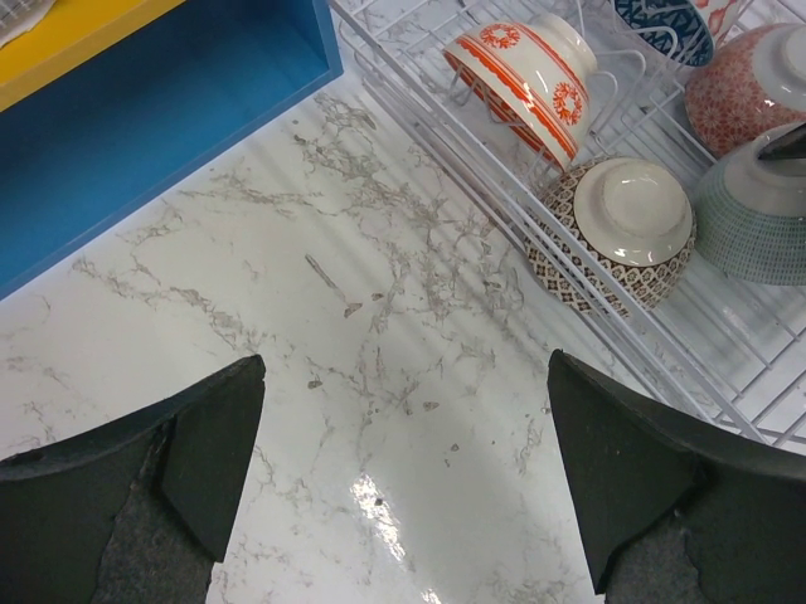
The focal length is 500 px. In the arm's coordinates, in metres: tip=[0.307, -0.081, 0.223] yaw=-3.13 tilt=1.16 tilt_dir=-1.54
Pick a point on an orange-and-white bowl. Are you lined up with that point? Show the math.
Orange-and-white bowl: at (530, 69)
Going straight down, the gripper lands at: (425, 413)
Error right in the image: about 0.066 m
Error up in the image: about 0.179 m
Image right, in the arm's axes = (cos(yaw), sin(yaw)) = (cos(-3.13), sin(-3.13)) = (-1.000, -0.012)
Image up, in the arm's axes = (-sin(yaw), cos(yaw)) = (0.012, -1.000)
Move = error right * image right + error up * image up = 0.066 * (-1.000, -0.012) + 0.179 * (0.012, -1.000) = (-0.064, -0.180) m
Target = tip + move = (0.307, -0.081) + (-0.064, -0.180) = (0.243, -0.261) m
Distance to move = sqrt((-0.064)^2 + (-0.180)^2) = 0.191 m
Lined up (within 0.02 m)? 0.191 >= 0.02, so no
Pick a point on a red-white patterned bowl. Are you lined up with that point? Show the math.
Red-white patterned bowl: at (748, 93)
Going straight down, the gripper lands at: (425, 413)
Error right in the image: about 0.232 m
Error up in the image: about 0.211 m
Image right, in the arm's axes = (cos(yaw), sin(yaw)) = (cos(-3.13), sin(-3.13)) = (-1.000, -0.012)
Image up, in the arm's axes = (-sin(yaw), cos(yaw)) = (0.012, -1.000)
Move = error right * image right + error up * image up = 0.232 * (-1.000, -0.012) + 0.211 * (0.012, -1.000) = (-0.229, -0.214) m
Target = tip + move = (0.307, -0.081) + (-0.229, -0.214) = (0.078, -0.295) m
Distance to move = sqrt((-0.229)^2 + (-0.214)^2) = 0.313 m
Lined up (within 0.02 m)? 0.313 >= 0.02, so no
